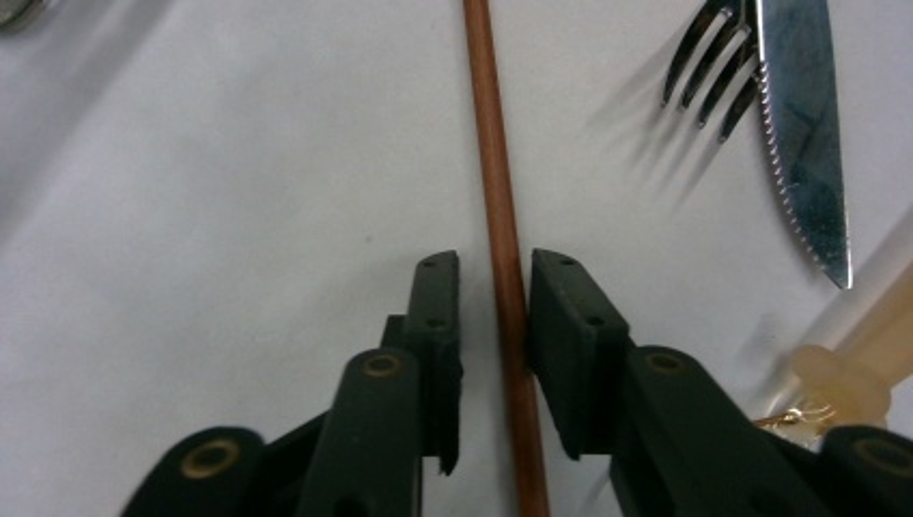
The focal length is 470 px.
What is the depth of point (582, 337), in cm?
7.0
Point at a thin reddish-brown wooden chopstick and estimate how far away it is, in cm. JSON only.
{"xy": [489, 119], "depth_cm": 11.2}
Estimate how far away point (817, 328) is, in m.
0.112
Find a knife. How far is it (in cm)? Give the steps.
Location: (793, 22)
Edge pixels: (767, 147), (838, 141)
Span in the image = √((838 − 767)² + (147 − 141)²) = 71 px
Real span ≈ 1.6 cm
Distance = focal length × real span ÷ span in the image = 470 × 1.6 ÷ 71 = 10.6 cm
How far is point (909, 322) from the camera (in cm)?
11.0
